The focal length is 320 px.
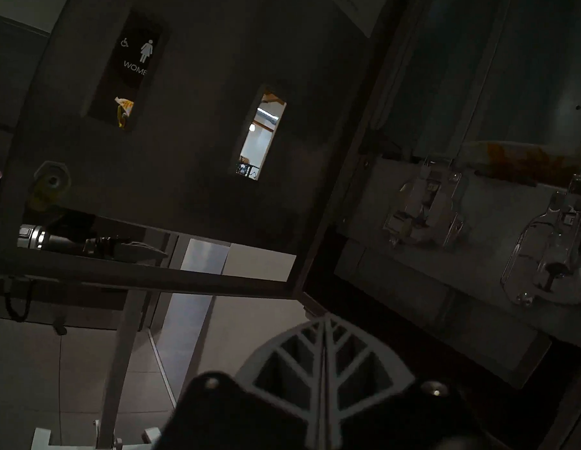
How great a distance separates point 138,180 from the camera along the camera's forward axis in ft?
0.915

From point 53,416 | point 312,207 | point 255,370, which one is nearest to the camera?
point 255,370

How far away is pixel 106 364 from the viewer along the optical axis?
5.327 feet

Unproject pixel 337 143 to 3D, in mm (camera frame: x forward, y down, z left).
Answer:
(377, -100, -56)

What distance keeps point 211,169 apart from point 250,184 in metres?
0.045

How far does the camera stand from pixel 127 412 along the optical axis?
130.9 cm

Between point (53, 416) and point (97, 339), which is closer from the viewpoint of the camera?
point (53, 416)

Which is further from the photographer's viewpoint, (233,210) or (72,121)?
(233,210)

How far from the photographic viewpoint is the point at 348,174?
0.363 metres

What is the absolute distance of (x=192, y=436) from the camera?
2.36 inches

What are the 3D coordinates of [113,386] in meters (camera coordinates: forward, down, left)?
(0.953, 0.516, 0.580)

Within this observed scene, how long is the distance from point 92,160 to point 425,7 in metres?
0.399

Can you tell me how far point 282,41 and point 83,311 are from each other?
220.2cm

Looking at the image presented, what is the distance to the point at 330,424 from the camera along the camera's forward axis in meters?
0.065

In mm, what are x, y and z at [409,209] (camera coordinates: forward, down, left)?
(268, -14, -105)

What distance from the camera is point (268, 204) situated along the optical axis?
0.356 metres

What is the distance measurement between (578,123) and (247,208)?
313 millimetres

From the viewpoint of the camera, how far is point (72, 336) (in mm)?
1721

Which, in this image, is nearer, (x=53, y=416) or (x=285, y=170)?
(x=285, y=170)

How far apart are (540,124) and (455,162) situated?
0.254ft

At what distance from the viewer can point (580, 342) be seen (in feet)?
0.513

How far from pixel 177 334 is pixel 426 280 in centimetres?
193.3

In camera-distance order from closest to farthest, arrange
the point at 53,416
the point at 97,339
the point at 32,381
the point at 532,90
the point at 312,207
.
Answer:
the point at 532,90, the point at 312,207, the point at 53,416, the point at 32,381, the point at 97,339
